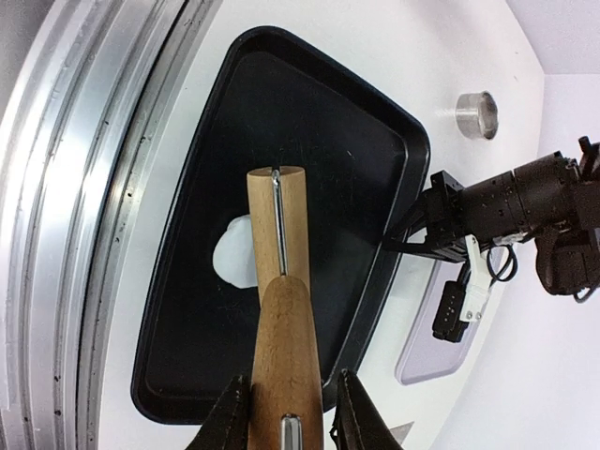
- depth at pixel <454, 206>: 0.26 m
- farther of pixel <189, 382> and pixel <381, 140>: Pixel <381, 140>
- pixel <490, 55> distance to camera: 0.43 m
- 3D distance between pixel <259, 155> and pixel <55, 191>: 0.16 m
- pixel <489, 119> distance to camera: 0.39 m
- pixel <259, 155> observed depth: 0.26 m
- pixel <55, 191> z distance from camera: 0.17 m
